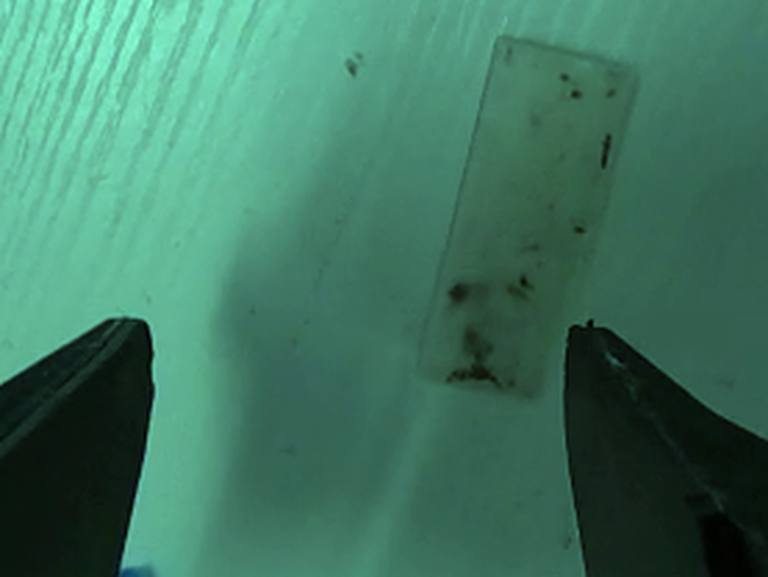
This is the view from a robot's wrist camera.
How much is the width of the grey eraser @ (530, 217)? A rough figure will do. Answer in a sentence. It's about 1 inch across.
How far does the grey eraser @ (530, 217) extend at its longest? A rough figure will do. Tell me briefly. 2 inches, roughly.
